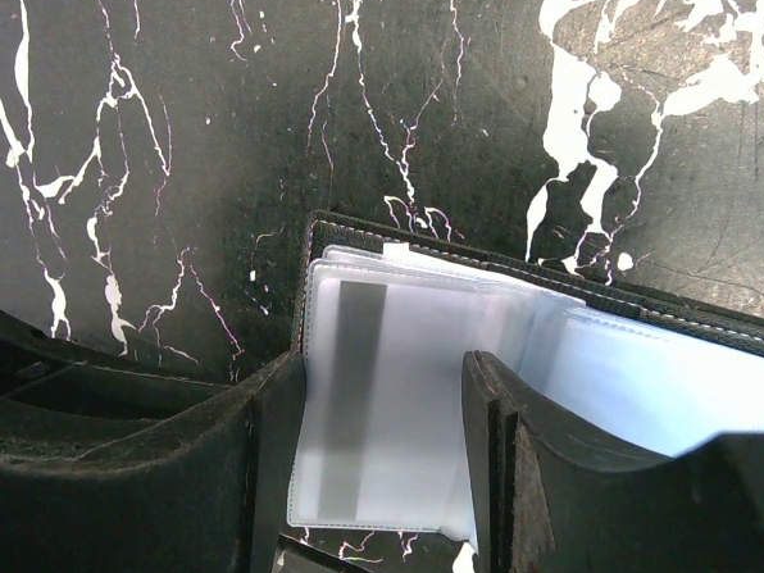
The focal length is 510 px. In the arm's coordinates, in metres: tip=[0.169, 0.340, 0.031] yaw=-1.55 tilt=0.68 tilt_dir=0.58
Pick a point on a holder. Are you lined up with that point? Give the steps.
Holder: pixel (718, 318)
Spot straight below the gripper: (393, 351)
Error right in the picture ≈ 0.086 m
Error up in the picture ≈ 0.020 m
Picture right, in the arm's axes = (cos(yaw), sin(yaw)) = (cos(-1.55), sin(-1.55)) = (0.021, -1.000)
Picture up, in the arm's axes = (-sin(yaw), cos(yaw)) = (1.000, 0.021)
Move = error right * picture right + error up * picture up = 0.086 * (0.021, -1.000) + 0.020 * (1.000, 0.021) = (0.022, -0.086) m
Target = tip + move = (0.169, 0.340) + (0.022, -0.086) = (0.191, 0.254) m
Length of the move = sqrt(0.022^2 + (-0.086)^2) = 0.089 m
Lined up (within 0.02 m)? 0.089 >= 0.02, so no
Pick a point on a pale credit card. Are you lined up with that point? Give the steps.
Pale credit card: pixel (404, 440)
Spot straight below the gripper: (393, 351)
Error right in the picture ≈ 0.003 m
Error up in the picture ≈ -0.031 m
Picture right, in the arm's axes = (cos(yaw), sin(yaw)) = (cos(-1.55), sin(-1.55)) = (0.021, -1.000)
Picture up, in the arm's axes = (-sin(yaw), cos(yaw)) = (1.000, 0.021)
Move = error right * picture right + error up * picture up = 0.003 * (0.021, -1.000) + (-0.031) * (1.000, 0.021) = (-0.031, -0.004) m
Target = tip + move = (0.169, 0.340) + (-0.031, -0.004) = (0.138, 0.336) m
Length of the move = sqrt((-0.031)^2 + (-0.004)^2) = 0.031 m
Lined up (within 0.02 m)? 0.031 >= 0.02, so no
